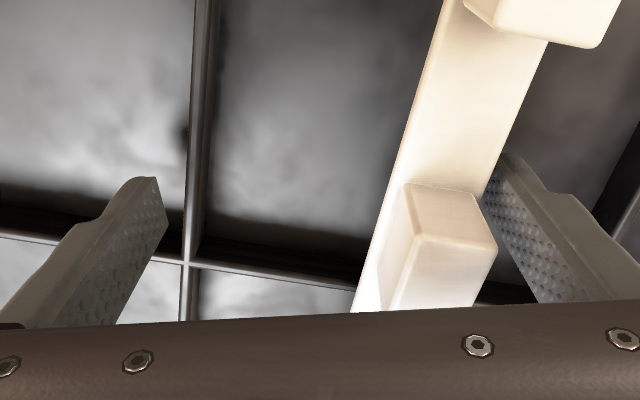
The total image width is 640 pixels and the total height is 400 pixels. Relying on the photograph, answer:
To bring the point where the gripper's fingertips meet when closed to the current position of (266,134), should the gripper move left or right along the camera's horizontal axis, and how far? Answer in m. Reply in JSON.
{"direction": "left", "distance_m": 0.020}

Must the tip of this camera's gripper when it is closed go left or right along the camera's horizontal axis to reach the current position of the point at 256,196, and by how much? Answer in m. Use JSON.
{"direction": "left", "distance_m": 0.025}

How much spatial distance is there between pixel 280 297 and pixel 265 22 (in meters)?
0.115

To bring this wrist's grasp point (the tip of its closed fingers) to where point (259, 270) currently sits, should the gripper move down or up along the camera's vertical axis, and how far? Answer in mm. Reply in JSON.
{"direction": "down", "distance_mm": 30}

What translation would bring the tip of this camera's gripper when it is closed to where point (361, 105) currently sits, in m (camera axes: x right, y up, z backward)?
(0.014, 0.030, -0.003)

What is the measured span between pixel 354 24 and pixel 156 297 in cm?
14.2

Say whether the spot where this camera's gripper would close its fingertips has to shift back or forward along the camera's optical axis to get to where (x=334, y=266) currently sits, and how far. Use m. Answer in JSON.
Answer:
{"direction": "forward", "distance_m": 0.026}

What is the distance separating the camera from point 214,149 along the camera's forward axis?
0.577 feet

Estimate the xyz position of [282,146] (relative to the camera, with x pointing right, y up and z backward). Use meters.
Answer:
(-0.014, 0.020, -0.175)

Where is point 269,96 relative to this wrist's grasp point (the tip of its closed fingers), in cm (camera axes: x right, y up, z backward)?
(-1.8, 3.3, -0.2)

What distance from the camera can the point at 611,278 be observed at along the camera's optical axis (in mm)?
97

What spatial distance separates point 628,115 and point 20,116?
217 millimetres

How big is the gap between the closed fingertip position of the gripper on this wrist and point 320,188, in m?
0.019

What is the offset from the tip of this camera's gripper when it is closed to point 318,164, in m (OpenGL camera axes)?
(-0.001, 0.010, -0.014)

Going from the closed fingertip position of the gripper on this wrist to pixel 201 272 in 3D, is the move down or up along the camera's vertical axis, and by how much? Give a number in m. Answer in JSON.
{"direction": "down", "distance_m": 0.034}

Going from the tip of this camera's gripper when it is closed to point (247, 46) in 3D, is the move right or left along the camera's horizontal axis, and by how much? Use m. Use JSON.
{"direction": "left", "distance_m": 0.025}

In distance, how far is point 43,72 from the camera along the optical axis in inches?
6.41

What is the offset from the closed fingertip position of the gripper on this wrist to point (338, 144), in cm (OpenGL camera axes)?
(0.6, 1.7, -1.0)

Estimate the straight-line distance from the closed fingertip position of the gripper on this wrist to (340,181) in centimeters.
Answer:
2.0

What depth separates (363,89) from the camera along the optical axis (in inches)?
6.47
